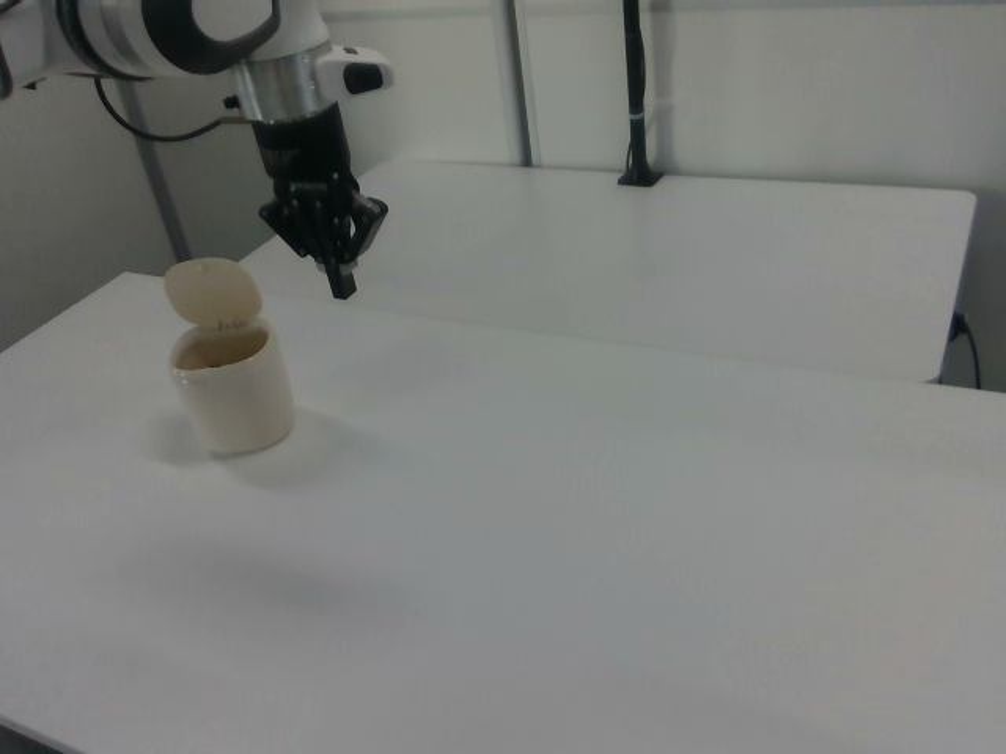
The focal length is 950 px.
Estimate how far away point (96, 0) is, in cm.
66.5
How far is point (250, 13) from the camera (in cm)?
68.6
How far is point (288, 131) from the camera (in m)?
0.780
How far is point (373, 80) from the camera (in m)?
0.787
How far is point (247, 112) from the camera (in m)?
0.776
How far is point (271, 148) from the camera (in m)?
0.794
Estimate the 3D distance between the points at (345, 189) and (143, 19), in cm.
21.9
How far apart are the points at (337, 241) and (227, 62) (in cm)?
20.0
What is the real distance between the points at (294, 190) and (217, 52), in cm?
17.8
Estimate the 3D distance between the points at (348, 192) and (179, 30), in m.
0.204
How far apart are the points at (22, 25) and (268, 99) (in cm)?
17.7
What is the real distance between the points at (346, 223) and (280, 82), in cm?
15.0
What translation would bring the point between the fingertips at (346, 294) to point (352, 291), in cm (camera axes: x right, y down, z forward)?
0.8, -0.2, -1.2
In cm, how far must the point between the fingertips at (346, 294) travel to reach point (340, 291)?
1.5
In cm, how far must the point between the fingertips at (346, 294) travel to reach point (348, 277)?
2.7
